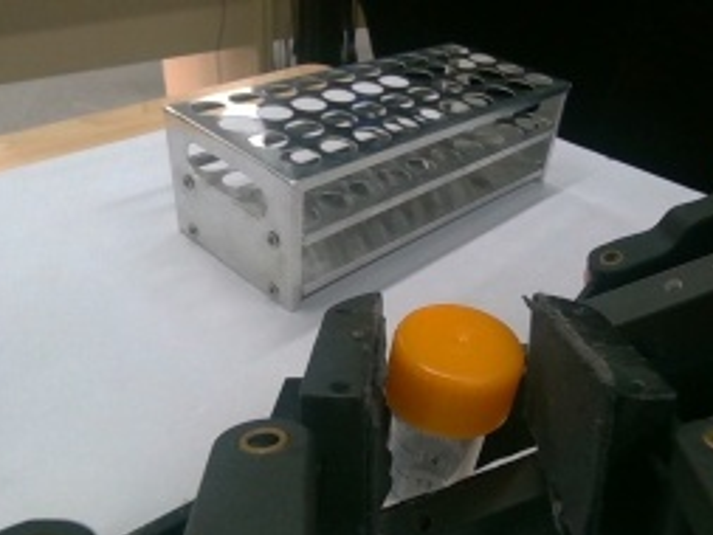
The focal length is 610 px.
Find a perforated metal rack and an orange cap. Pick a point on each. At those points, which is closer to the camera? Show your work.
Perforated metal rack: pixel (331, 161), depth ≈ 28.2 cm
Orange cap: pixel (455, 373), depth ≈ 9.5 cm
Depths: 9.5 < 28.2
Answer: orange cap
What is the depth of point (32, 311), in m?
0.293
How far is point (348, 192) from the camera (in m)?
0.297
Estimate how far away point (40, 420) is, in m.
0.245
